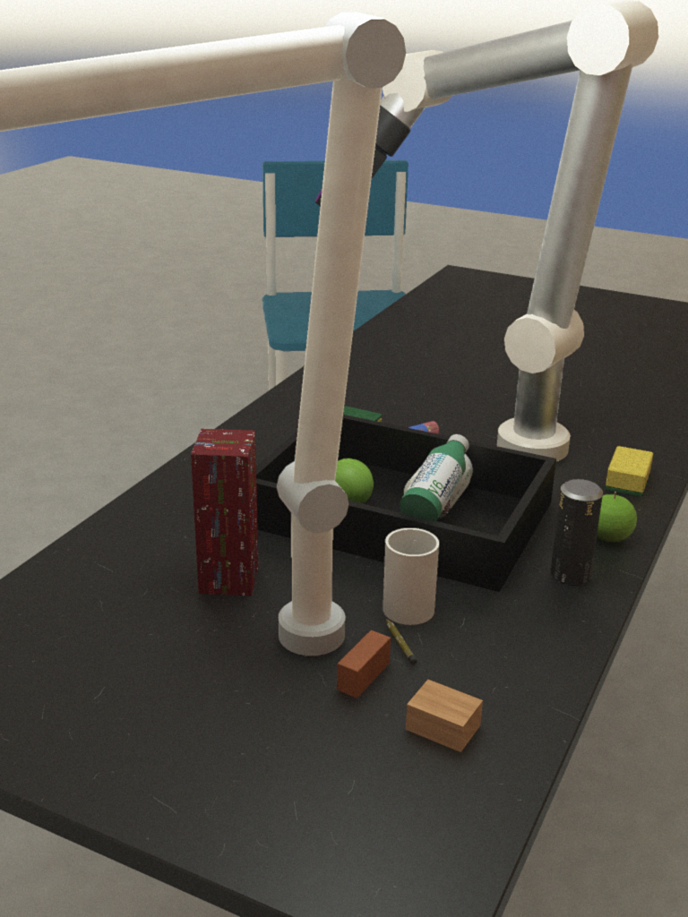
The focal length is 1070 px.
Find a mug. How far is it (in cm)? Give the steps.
Location: (410, 576)
Endpoints: (408, 624), (412, 528)
Span in the image = √((412 - 408)² + (624 - 528)²) = 96 px
True span ≈ 11.8 cm
Distance from the camera = focal length · true span / span in the image = 1070 · 11.8 / 96 = 131.5 cm
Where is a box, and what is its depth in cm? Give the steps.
Location: (225, 510)
Endpoints: (222, 430), (226, 594)
Span in the image = √((226 - 222)² + (594 - 430)²) = 164 px
True span ≈ 21.2 cm
Distance from the camera = focal length · true span / span in the image = 1070 · 21.2 / 164 = 138.3 cm
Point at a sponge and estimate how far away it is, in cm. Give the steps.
Location: (629, 471)
Endpoints: (609, 467), (649, 475)
Span in the image = √((649 - 609)² + (475 - 467)²) = 41 px
True span ≈ 5.9 cm
Distance from the camera = focal length · true span / span in the image = 1070 · 5.9 / 41 = 154.0 cm
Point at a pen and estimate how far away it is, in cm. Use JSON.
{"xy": [401, 642], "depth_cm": 127.1}
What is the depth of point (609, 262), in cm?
514.7
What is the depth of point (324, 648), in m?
1.252
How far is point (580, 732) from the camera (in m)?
1.173
